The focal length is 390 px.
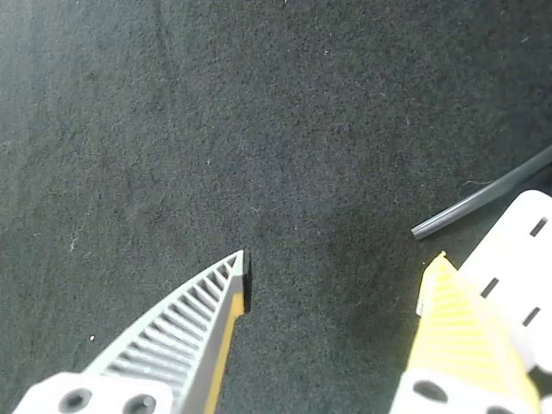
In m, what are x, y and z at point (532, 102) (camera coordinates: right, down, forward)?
(0.092, -0.035, 0.137)

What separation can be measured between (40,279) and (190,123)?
4.79 inches

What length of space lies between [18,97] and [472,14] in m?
0.267

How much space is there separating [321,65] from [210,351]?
0.132 m

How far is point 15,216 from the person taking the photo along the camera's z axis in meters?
0.238

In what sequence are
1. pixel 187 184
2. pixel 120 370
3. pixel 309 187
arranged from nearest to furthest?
1. pixel 120 370
2. pixel 309 187
3. pixel 187 184

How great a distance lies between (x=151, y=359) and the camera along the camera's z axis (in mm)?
83

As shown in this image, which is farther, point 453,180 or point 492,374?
point 453,180

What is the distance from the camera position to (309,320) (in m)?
0.153

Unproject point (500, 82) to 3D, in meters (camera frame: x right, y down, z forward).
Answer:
(0.084, -0.043, 0.142)

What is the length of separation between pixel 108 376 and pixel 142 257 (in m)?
0.118

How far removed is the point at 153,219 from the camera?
0.194 meters

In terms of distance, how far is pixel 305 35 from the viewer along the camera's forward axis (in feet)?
0.589

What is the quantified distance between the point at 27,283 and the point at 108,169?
3.18 inches

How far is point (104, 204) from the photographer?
20.9 centimetres

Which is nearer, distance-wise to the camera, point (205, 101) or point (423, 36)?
point (423, 36)

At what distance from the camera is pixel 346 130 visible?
0.162 m

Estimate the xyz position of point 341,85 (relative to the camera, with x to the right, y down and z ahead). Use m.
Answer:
(0.031, -0.050, 0.167)

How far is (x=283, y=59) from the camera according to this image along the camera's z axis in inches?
7.15

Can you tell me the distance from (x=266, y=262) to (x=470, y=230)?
0.078 metres

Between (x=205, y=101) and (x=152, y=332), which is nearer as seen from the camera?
(x=152, y=332)

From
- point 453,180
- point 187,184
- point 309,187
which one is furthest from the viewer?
point 187,184

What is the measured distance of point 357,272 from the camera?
149 mm
